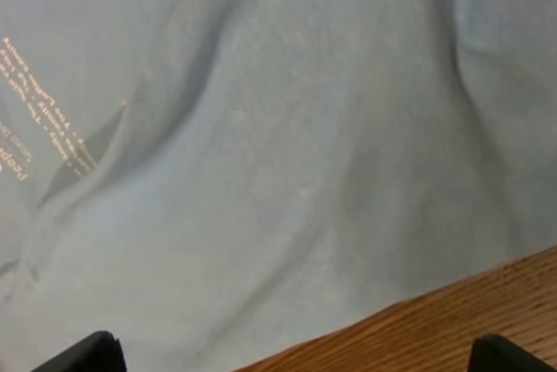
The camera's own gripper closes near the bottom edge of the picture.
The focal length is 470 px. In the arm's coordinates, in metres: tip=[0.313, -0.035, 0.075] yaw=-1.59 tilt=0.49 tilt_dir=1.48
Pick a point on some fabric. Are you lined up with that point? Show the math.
Fabric: at (226, 129)
Where the gripper would land: (411, 202)
Error right in the picture ≈ -0.078 m
Error up in the picture ≈ 0.015 m
Picture right, in the arm's axes = (cos(yaw), sin(yaw)) = (cos(-1.59), sin(-1.59)) = (-0.019, -1.000)
Picture up, in the arm's axes = (-sin(yaw), cos(yaw)) = (1.000, -0.019)
Move = error right × picture right + error up × picture up = -0.078 × (-0.019, -1.000) + 0.015 × (1.000, -0.019) = (0.016, 0.078) m
New position = tip + move = (0.313, -0.035) + (0.016, 0.078) = (0.329, 0.043) m
Distance to move = √(0.016² + 0.078²) = 0.080 m
Lined up (within 0.02 m)? 0.080 ≥ 0.02, so no
